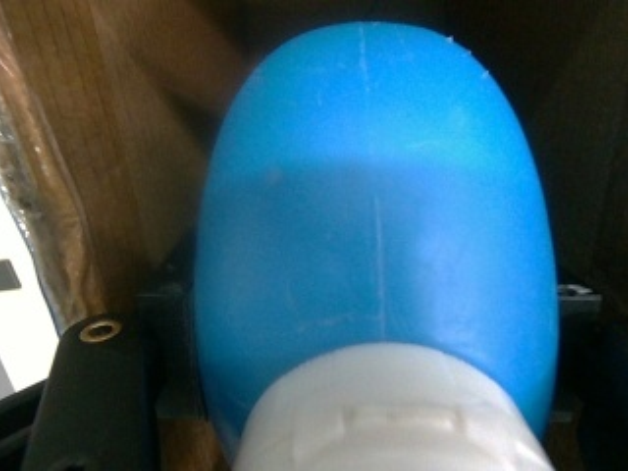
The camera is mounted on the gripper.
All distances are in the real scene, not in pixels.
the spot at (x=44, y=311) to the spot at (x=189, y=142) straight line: 9.7 inches
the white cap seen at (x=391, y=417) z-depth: 2.1 inches
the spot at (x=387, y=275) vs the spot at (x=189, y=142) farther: the spot at (x=189, y=142)
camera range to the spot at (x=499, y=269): 2.7 inches
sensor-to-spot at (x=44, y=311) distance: 10.8 inches
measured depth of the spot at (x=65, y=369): 2.5 inches
